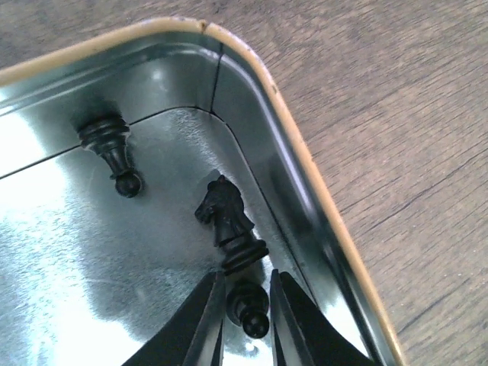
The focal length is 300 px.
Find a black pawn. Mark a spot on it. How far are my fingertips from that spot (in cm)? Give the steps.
Where the fingertips would meet: pixel (247, 290), depth ≈ 9.5 cm
Black pawn: pixel (248, 301), depth ≈ 9.7 cm
Forward = object depth - fingertip depth = 9.7 - 9.5 = 0.2 cm
Right of the fingertips ≈ 0.0 cm
Down from the fingertips ≈ 0.5 cm
Total distance = sqrt(forward^2 + right^2 + down^2) = sqrt(0.2^2 + 0.0^2 + 0.5^2) = 0.5 cm
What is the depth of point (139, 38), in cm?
6.1
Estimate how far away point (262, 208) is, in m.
0.11
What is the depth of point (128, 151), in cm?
10.5
